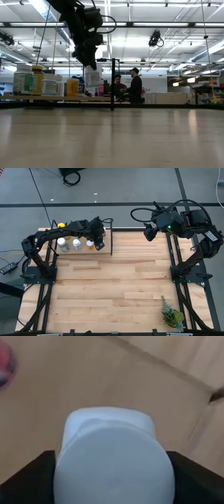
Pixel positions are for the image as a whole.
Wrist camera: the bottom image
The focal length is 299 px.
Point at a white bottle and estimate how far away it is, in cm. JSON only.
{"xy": [111, 474], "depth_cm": 9.2}
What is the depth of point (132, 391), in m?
0.215
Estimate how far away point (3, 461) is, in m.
0.213
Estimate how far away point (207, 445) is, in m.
0.254
